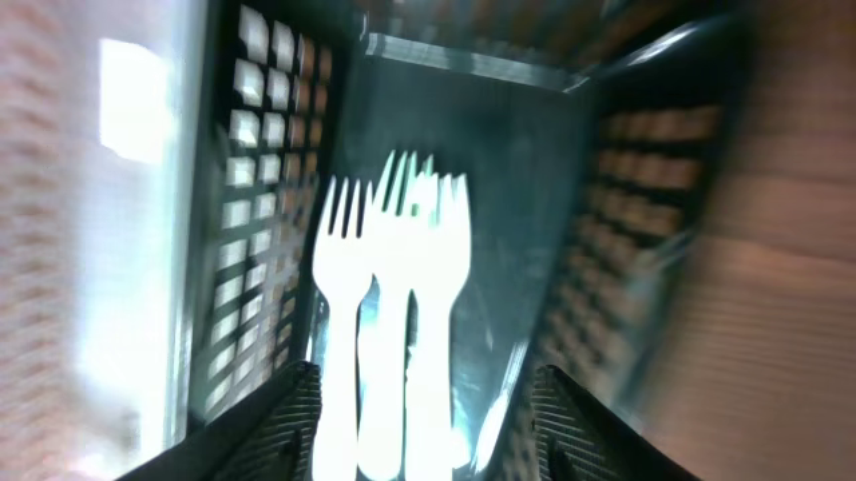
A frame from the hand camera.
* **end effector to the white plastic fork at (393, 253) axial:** 4.3in
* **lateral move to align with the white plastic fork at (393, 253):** left: 0.6in
